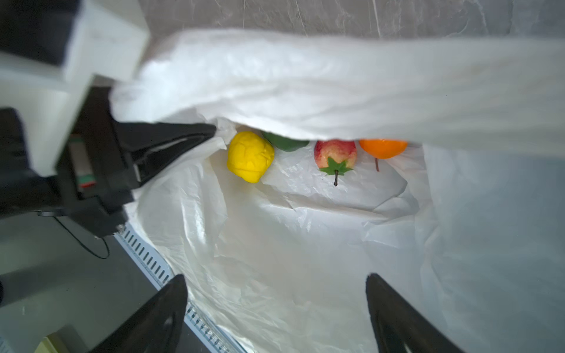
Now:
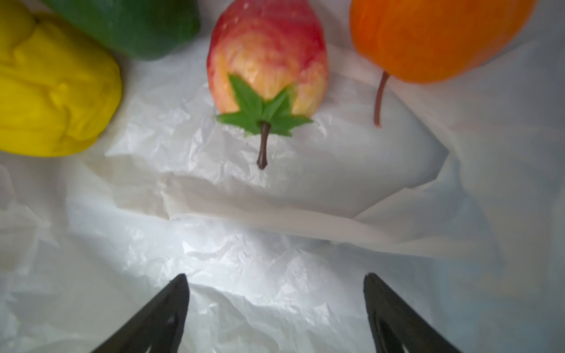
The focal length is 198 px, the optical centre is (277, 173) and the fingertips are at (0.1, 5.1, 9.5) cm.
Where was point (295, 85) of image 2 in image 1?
[347, 159]
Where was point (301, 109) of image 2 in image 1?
[349, 166]
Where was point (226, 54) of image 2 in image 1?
[326, 151]
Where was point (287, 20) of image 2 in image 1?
[344, 141]
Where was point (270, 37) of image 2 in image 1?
[339, 146]
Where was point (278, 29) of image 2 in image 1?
[341, 144]
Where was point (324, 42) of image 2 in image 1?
[355, 147]
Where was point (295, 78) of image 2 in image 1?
[347, 157]
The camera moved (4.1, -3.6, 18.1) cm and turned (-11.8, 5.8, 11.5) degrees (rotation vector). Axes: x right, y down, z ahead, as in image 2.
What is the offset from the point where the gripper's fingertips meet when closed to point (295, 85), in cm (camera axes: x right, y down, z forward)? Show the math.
In image 1: (347, 159)
Lens distortion: small, but non-square pixels can throw off triangulation
Depth by eye ≈ 9.6 cm
Right of the camera ≈ 0.9 cm
Down from the camera ≈ -4.0 cm
From the fingertips = (right, down, depth) - fingertips = (0.9, -4.0, 9.6) - (0.1, 5.1, 9.5) = (0.8, -9.1, 0.1) cm
Between the fingers? no
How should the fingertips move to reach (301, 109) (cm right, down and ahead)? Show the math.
In image 1: (349, 166)
Lens distortion: small, but non-square pixels can throw off triangulation
Depth by eye ≈ 10.4 cm
Right of the camera ≈ 1.3 cm
Down from the camera ≈ -3.1 cm
From the fingertips = (right, down, depth) - fingertips = (1.3, -3.1, 10.4) - (0.1, 5.1, 9.5) = (1.2, -8.2, 0.9) cm
Between the fingers? no
